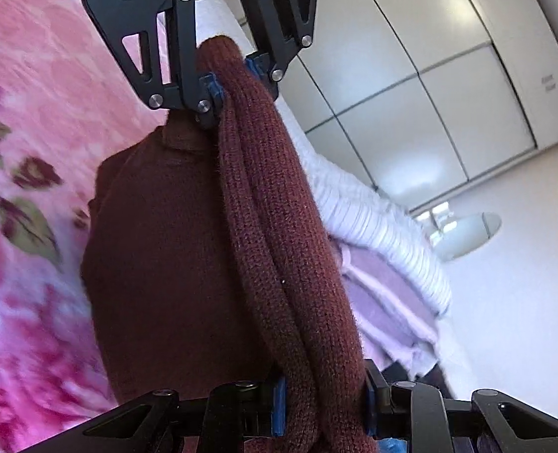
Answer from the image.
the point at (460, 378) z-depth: 36.9 inches
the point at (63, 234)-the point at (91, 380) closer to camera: the point at (91, 380)
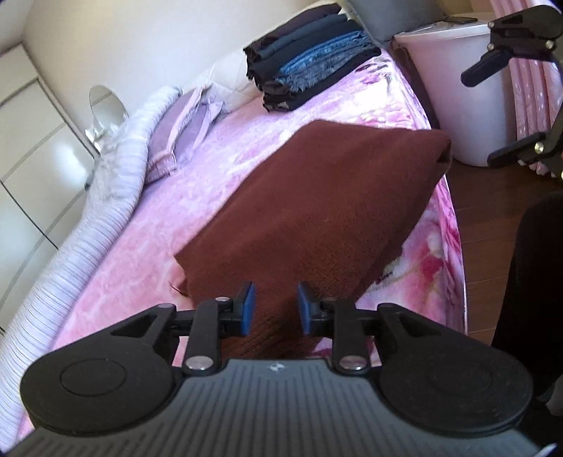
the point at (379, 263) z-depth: 6.3 inches
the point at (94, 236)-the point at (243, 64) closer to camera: the point at (94, 236)
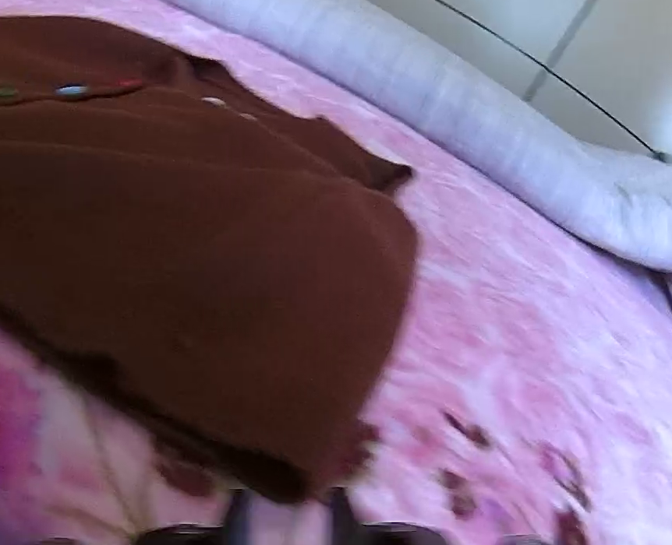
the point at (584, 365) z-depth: 18.7 inches
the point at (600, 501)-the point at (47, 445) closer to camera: the point at (47, 445)
